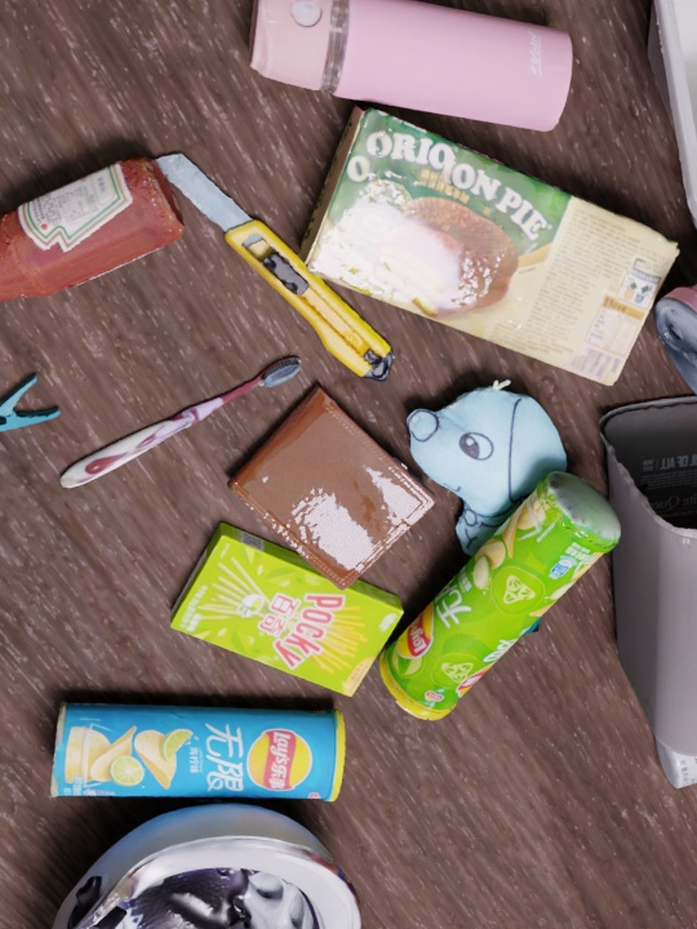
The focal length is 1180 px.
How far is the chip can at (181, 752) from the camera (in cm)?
90.5
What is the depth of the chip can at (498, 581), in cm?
88.5
